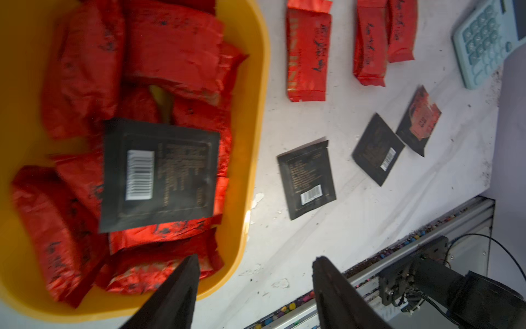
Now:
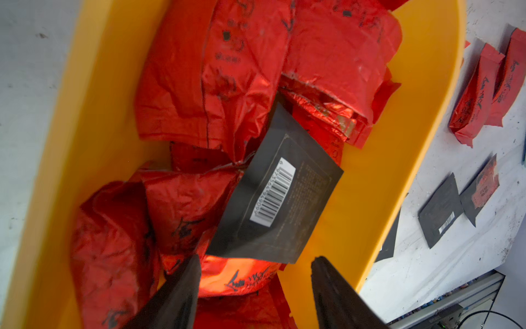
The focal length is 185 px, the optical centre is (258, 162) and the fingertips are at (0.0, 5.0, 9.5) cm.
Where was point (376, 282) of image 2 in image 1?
[330, 225]
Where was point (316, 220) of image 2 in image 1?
[214, 178]
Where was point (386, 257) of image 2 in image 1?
[330, 201]
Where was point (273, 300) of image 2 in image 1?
[203, 241]
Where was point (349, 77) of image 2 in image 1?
[177, 64]
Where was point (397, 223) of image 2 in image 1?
[329, 169]
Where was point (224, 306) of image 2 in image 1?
[161, 250]
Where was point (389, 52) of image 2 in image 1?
[214, 36]
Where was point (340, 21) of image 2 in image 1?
[159, 29]
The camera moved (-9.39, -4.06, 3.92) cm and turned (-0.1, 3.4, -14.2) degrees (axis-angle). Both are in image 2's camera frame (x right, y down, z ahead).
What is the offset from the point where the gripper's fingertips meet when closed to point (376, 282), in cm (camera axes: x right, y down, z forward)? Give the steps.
Match in image 1: (330, 225)
Lens distortion: small
Without the rotation = (330, 225) rotated by (0.1, -3.4, 14.2) degrees = (301, 238)
Disparity in x = 301 - 376 = -75 px
Pixels from centre = 301 - 258 = 43 px
Depth = (focal length * move right - pixels from centre * move ahead) / disparity = (185 * (-9.39) - 43 * 3.92) / (-75) = (-1737.15 - 168.56) / (-75) = -1905.71 / (-75) = 25.4 cm
Right of the camera: about 16.2 cm
Down from the camera: about 15.4 cm
From the fingertips = (right, down, depth) - fingertips = (16.2, 15.4, 25.4) - (0.0, 5.0, 9.5) = (16.2, 10.4, 15.9) cm
Would the fingertips close on that exact spot? no
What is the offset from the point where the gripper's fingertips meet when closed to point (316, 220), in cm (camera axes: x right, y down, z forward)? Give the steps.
Match in image 1: (214, 178)
Lens distortion: small
Without the rotation = (214, 178) rotated by (0.1, -3.4, 14.2) degrees = (200, 165)
Disparity in x = 200 - 316 = -116 px
Pixels from centre = 200 - 258 = -58 px
Depth = (focal length * move right - pixels from centre * move ahead) / disparity = (185 * (-9.39) - (-58) * 3.92) / (-116) = (-1737.15 - (-227.36)) / (-116) = -1509.79 / (-116) = 13.0 cm
Right of the camera: about 4.1 cm
Down from the camera: about 3.8 cm
From the fingertips = (right, down, depth) - fingertips = (4.1, 3.8, 13.0) - (0.0, 5.0, 9.5) = (4.1, -1.2, 3.5) cm
Would the fingertips close on that exact spot? no
